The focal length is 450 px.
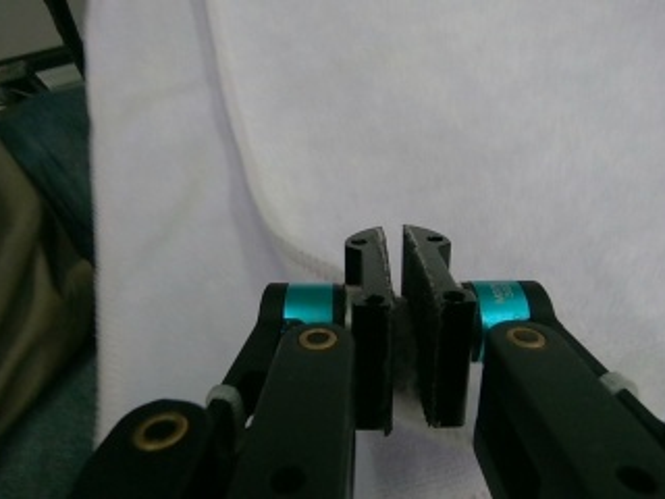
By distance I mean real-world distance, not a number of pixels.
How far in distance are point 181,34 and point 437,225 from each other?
171 mm

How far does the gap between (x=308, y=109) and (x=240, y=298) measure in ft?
0.29

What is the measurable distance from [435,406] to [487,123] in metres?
0.12

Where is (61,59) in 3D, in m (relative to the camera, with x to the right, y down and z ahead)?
(-0.721, -0.507, 1.216)

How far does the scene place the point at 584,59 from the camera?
184mm

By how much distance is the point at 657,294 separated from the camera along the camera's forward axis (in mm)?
130

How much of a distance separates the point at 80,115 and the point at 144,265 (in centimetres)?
24.3

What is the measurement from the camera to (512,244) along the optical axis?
144 millimetres

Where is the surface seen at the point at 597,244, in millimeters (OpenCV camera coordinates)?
(84, -2, 140)

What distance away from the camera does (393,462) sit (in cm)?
10.4

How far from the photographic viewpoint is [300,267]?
5.97 inches

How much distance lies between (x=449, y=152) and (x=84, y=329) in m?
0.23

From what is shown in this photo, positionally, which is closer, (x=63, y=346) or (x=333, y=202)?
(x=333, y=202)

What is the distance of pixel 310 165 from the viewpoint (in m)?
0.17

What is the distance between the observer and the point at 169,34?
233 millimetres

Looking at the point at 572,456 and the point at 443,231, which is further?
the point at 443,231

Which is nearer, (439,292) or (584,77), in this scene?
(439,292)

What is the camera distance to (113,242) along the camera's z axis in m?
0.17

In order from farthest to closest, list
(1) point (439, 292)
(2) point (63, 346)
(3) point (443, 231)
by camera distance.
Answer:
(2) point (63, 346)
(3) point (443, 231)
(1) point (439, 292)

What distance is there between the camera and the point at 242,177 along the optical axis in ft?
0.57

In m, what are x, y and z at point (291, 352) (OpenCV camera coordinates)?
(-0.006, 0.015, 0.068)

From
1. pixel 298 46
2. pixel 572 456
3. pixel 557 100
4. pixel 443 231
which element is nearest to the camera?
pixel 572 456

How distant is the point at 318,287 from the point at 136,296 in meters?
0.09
